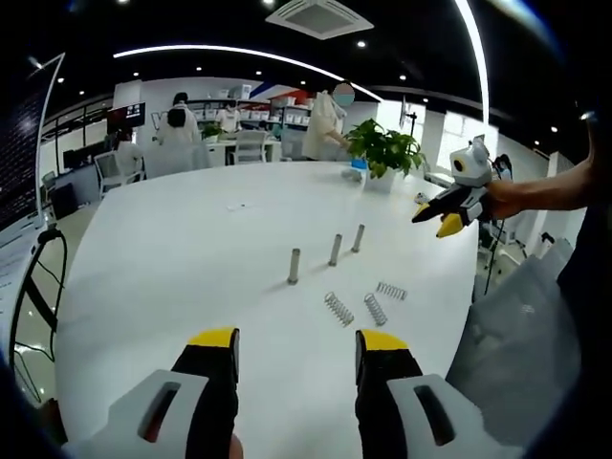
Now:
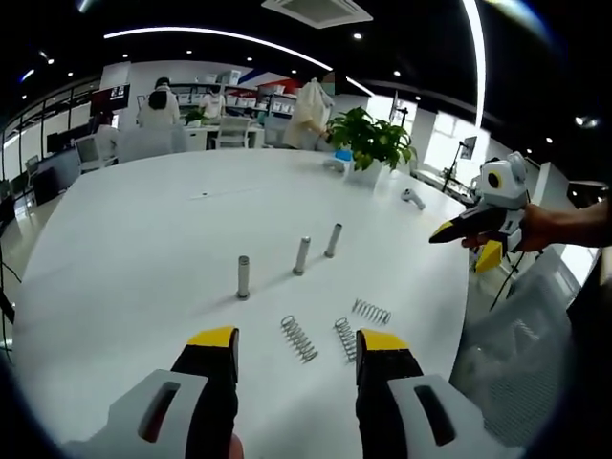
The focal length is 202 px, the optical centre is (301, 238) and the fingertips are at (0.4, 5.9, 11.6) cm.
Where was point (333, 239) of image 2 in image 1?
[358, 237]
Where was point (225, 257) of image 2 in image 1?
[259, 258]
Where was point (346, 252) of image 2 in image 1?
[369, 249]
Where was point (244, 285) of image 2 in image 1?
[294, 272]
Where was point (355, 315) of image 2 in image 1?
[379, 293]
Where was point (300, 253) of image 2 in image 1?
[334, 247]
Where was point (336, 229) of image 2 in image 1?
[360, 229]
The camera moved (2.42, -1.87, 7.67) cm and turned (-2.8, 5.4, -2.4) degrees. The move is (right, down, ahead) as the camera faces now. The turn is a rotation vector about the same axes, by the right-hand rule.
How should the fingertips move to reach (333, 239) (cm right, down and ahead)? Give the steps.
Same point in image 1: (358, 237)
Lens distortion: small
Without the rotation = (358, 237) rotated by (2.8, -5.4, 2.4) degrees = (338, 229)
Shift in y = 229 − 239 = -10 px
Pixels from centre = 229 − 238 = -9 px
Depth = (focal length × move down − pixels from centre × move ahead) ÷ shift = (202 × (-1.87) − (-9) × 7.67) ÷ (-10) = (-377.74 − (-69.03)) ÷ (-10) = -308.71 ÷ (-10) = 30.9 cm
Right of the camera = (x − centre x) × depth ÷ focal length = (333 − 301) × 30.9 ÷ 202 = 4.9 cm
Down from the camera = (y − centre y) × depth ÷ focal length = (239 − 238) × 30.9 ÷ 202 = 0.2 cm
Offset = (right, down, depth) − fingertips = (4.9, 0.2, 30.9) − (0.4, 5.9, 11.6) = (4.5, -5.7, 19.3) cm
Between the fingers? no
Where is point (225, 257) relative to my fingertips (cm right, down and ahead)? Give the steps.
Same point in image 1: (259, 258)
Lens distortion: too large to triangulate
Depth by eye ≈ 28.0 cm
Right of the camera ≈ -11.1 cm
Down from the camera ≈ 2.9 cm
Offset = (right, down, depth) − fingertips = (-11.1, 2.9, 28.0) − (0.4, 5.9, 11.6) = (-11.5, -3.0, 16.4) cm
Between the fingers? no
